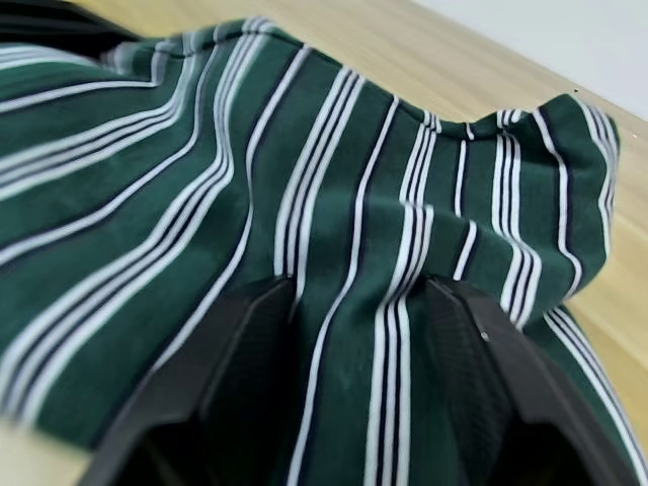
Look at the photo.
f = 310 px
> How far from the camera would you say the cloth located at (253, 152) is? [centimeters] Leave out the unit.
11.1
> How far from the camera would you say the spot at (58, 179) is? [centimeters] Leave out the unit.
8.8
> How far from the camera would you say the spot at (57, 213) is? [centimeters] Leave out the unit.
8.4
> How far from the camera would you say the spot at (239, 363) is? [centimeters] Leave out the unit.
6.3
> How far from the camera would you say the spot at (241, 321) is? [centimeters] Leave out the unit.
6.6
> How far from the camera would you say the spot at (304, 388) is? [centimeters] Leave out the unit.
8.2
> Report the depth value at the spot at (141, 312). [centimeters] Leave out the unit.
7.8
> Looking at this photo, what's the depth of the spot at (302, 77)? [centimeters] Leave out the unit.
11.8
